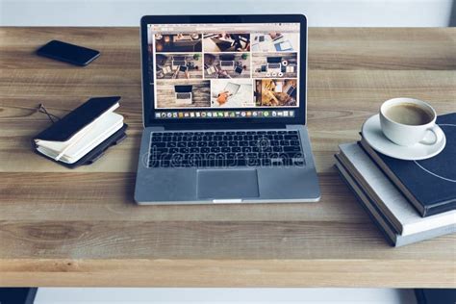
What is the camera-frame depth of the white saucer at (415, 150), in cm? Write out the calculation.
Edge pixels: (361, 132), (445, 146)
Actual span across the view ≈ 15.7 cm
Span in the image = √((445 − 361)² + (146 − 132)²) = 85 px
Focal length ≈ 630 px
Distance = focal length × actual span ÷ span in the image = 630 × 15.7 ÷ 85 = 116.4 cm
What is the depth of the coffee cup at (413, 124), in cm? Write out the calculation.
Edge pixels: (379, 121), (435, 121)
Actual span across the view ≈ 10.4 cm
Span in the image = 435 − 379 = 56 px
Distance = focal length × actual span ÷ span in the image = 630 × 10.4 ÷ 56 = 117.0 cm
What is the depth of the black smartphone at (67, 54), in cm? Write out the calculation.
Edge pixels: (40, 46), (93, 60)
Actual span across the view ≈ 14.4 cm
Span in the image = √((93 − 40)² + (60 − 46)²) = 55 px
Distance = focal length × actual span ÷ span in the image = 630 × 14.4 ÷ 55 = 164.9 cm
